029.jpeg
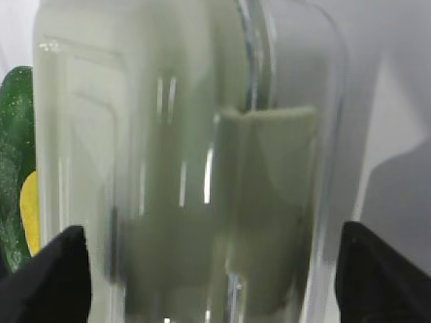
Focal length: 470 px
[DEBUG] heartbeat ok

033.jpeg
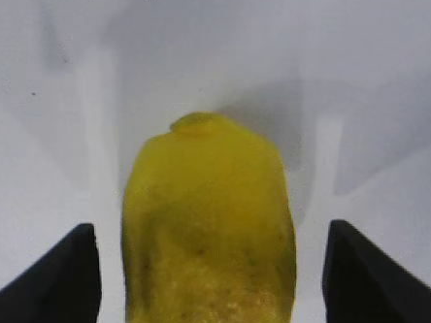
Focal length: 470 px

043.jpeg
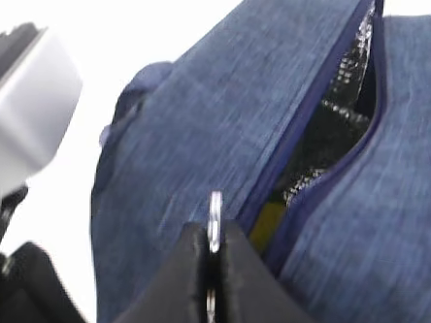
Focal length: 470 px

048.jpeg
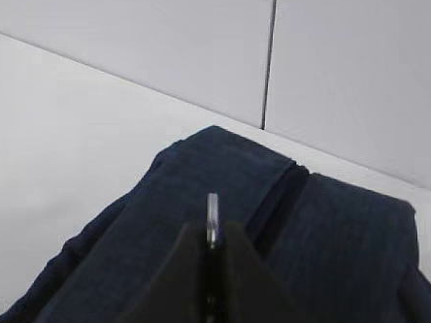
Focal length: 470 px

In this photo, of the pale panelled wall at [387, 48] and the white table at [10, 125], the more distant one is the white table.
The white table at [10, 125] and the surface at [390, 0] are 40 centimeters apart.
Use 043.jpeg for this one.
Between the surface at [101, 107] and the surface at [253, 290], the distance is 49 centimeters.
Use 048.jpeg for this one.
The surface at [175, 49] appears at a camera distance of 49 centimeters.
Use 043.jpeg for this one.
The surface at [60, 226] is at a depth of 41 centimeters.
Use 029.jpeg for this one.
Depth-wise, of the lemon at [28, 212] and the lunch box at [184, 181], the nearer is the lunch box.
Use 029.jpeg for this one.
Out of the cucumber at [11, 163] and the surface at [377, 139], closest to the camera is the surface at [377, 139].
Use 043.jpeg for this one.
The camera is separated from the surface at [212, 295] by 11 centimeters.
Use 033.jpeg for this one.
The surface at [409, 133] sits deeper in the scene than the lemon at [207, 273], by 4 centimeters.
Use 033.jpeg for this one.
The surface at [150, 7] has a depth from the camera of 12 centimeters.
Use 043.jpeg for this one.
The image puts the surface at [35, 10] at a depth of 77 centimeters.
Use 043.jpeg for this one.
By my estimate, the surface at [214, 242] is 11 centimeters from the camera.
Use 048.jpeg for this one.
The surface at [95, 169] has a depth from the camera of 48 centimeters.
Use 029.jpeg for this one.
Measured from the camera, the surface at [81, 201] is 13 centimeters away.
